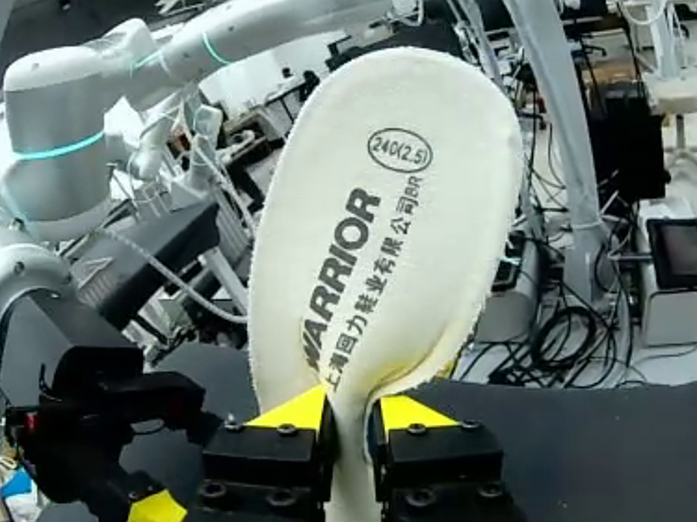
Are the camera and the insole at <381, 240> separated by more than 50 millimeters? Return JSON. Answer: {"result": true}
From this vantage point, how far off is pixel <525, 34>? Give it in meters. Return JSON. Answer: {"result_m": 0.659}
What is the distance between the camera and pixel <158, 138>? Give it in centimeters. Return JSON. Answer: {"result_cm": 120.5}
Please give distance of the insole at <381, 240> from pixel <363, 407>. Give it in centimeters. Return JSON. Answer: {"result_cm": 4.7}
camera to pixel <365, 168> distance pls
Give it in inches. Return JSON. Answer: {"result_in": 3.9}
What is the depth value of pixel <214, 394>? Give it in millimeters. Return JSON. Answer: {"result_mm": 464}
